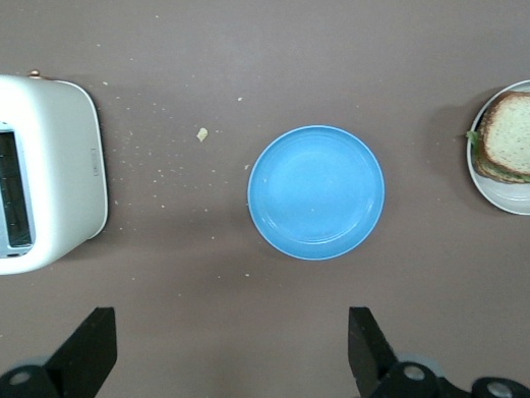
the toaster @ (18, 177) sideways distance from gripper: Left 26.8 cm
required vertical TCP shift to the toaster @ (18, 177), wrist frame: Up 2.4 cm
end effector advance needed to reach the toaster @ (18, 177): 29.2 cm
